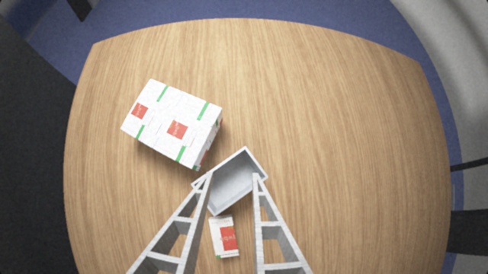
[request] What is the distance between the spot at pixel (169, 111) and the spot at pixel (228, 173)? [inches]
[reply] 4 inches
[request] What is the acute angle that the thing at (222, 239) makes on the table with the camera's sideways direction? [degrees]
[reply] 81°
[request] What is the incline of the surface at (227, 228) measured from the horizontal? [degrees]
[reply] 0°
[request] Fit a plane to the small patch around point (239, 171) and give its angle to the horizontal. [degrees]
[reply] 0°
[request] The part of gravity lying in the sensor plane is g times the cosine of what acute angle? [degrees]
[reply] 75°
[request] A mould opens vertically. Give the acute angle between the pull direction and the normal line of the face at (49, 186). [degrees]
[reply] 90°
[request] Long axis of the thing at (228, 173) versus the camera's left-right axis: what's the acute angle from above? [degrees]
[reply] 36°
